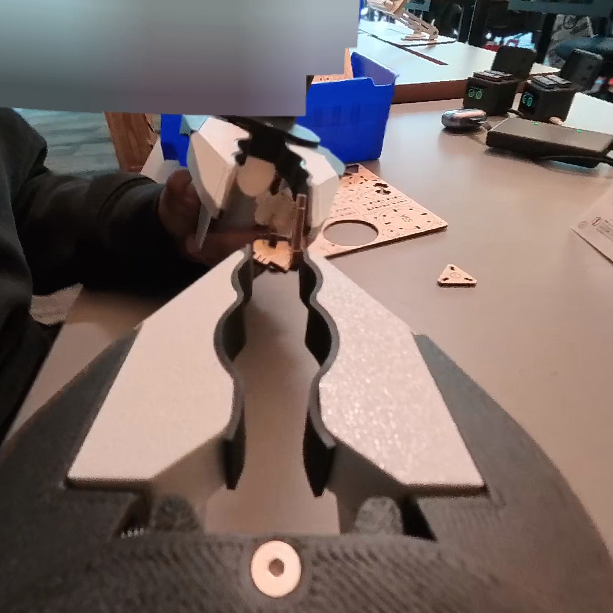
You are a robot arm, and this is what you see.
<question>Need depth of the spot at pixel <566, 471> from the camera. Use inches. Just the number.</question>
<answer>8.5</answer>
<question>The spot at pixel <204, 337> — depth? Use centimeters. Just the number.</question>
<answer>9.1</answer>
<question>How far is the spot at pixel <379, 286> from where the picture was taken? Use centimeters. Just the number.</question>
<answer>33.6</answer>
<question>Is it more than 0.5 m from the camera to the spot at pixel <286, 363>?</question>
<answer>nope</answer>
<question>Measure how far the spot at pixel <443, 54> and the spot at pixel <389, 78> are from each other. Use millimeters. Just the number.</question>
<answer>639</answer>
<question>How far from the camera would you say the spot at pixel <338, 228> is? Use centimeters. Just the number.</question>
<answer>40.5</answer>
